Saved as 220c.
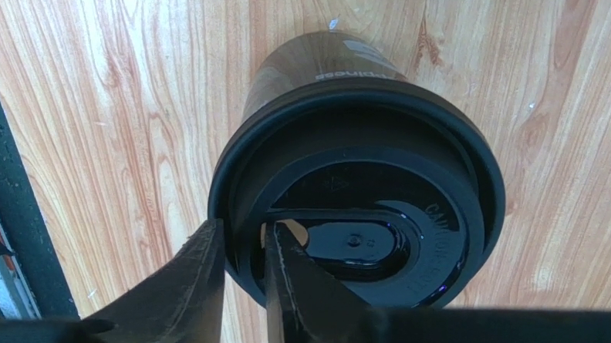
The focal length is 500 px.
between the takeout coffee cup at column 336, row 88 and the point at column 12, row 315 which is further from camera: The point at column 12, row 315
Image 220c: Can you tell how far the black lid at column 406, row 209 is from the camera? About 14cm
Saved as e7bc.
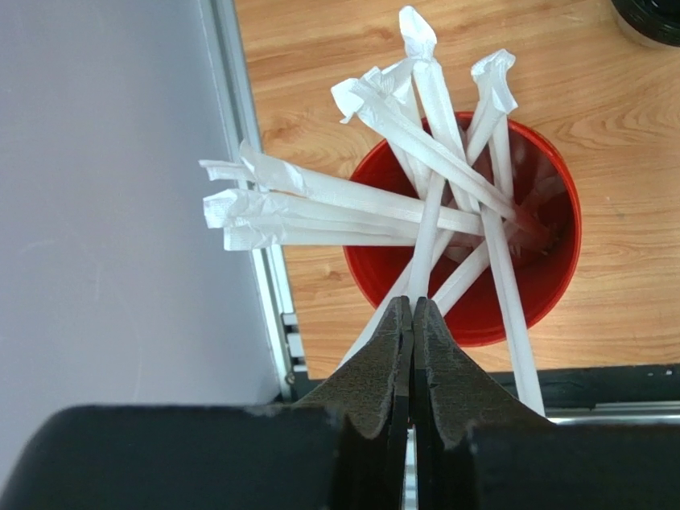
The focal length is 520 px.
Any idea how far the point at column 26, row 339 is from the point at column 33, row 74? About 15cm
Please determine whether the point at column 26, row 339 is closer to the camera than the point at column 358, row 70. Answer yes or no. Yes
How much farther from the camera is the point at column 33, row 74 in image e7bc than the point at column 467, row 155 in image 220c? 19cm
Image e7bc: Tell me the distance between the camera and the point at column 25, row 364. About 32cm
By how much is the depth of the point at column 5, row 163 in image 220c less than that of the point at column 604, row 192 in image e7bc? 7cm
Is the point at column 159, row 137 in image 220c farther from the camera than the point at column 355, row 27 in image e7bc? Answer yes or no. No
